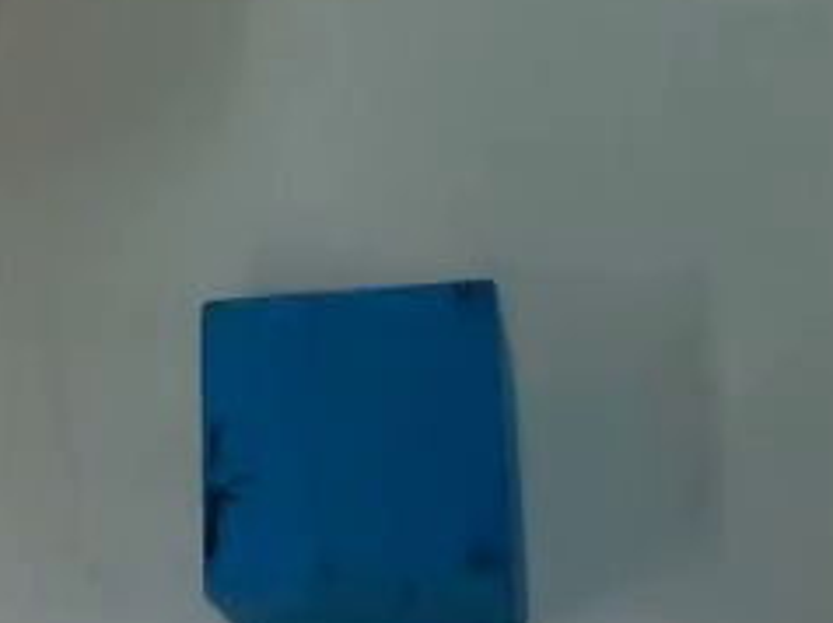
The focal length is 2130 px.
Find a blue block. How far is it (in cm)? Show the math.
Position in the image: (351, 407)
Edge pixels: (204, 478), (515, 455)
Size in the image = √((515 − 204)² + (478 − 455)²) = 312 px
Real size ≈ 5.0 cm
Depth = focal length × real size / size in the image = 2130 × 5.0 / 312 = 34.1 cm
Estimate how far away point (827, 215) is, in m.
0.403
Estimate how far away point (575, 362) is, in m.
0.397
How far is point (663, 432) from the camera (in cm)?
39.2
